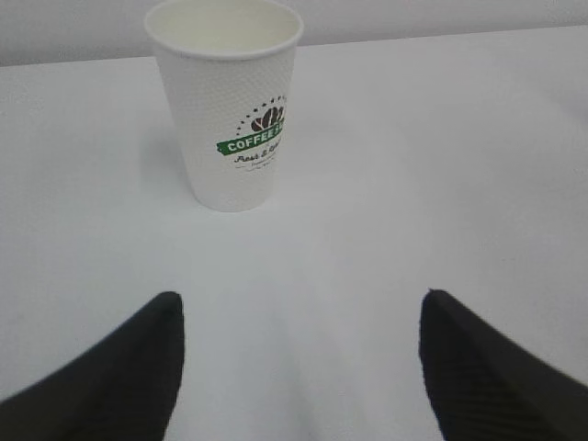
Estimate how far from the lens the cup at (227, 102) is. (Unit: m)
0.237
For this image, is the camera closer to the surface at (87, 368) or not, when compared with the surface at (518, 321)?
yep
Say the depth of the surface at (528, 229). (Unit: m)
0.310
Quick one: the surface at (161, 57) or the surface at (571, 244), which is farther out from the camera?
surface at (571, 244)
